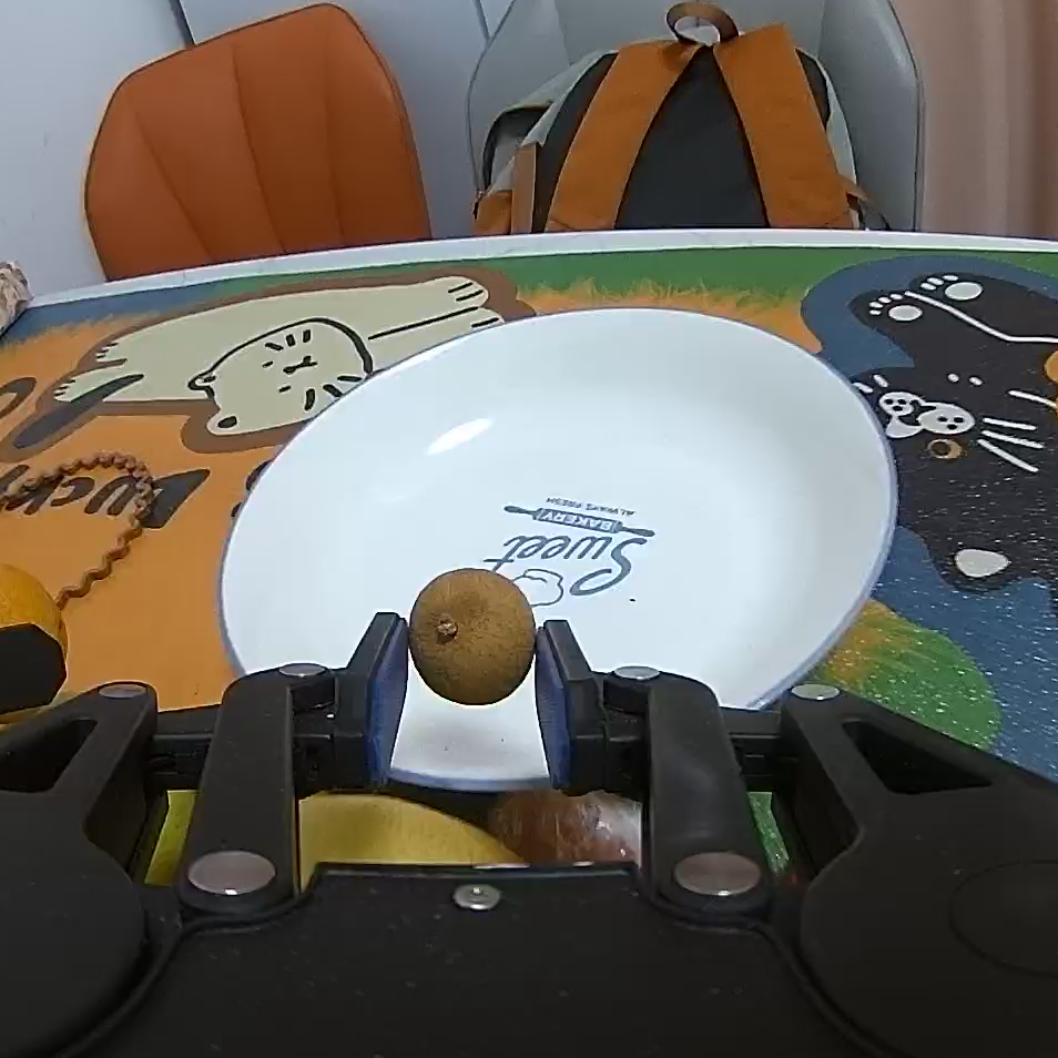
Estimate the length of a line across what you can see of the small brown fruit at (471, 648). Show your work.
True size ≈ 2.3 cm
Endpoints: (471, 569), (471, 704)
Size in pixels = 704 - 569 = 135 px
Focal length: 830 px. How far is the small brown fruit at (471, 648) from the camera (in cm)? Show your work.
Depth = focal length × true size / size in pixels = 830 × 2.3 / 135 = 14.1 cm
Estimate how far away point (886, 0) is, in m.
0.61
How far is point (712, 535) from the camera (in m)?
0.26
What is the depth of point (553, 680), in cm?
11.2
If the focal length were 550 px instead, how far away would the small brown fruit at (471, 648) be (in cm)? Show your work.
Depth = focal length × true size / size in pixels = 550 × 2.3 / 135 = 9.4 cm
